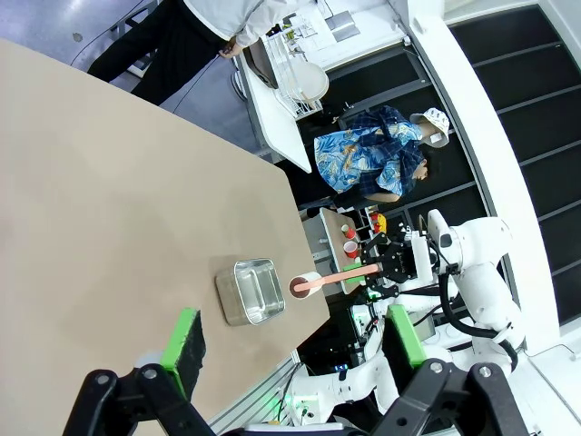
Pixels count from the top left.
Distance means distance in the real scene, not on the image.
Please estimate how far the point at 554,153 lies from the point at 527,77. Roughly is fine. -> Best guess: 110 centimeters.
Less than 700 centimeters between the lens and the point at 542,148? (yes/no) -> Yes.
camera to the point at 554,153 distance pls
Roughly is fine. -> The point at 554,153 sits about 328 centimeters away.
